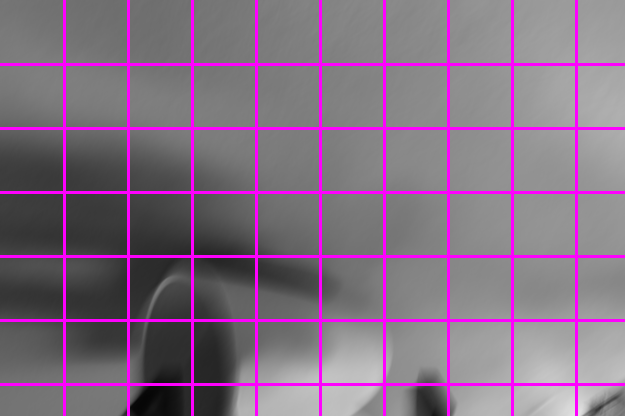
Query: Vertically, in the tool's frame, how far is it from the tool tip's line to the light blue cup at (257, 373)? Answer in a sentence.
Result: That's 2.4 cm up, gripper frame.
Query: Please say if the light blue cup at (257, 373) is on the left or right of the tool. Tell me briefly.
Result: Easy: left.
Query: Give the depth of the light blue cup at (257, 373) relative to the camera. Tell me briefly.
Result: Close to 13.3 cm.
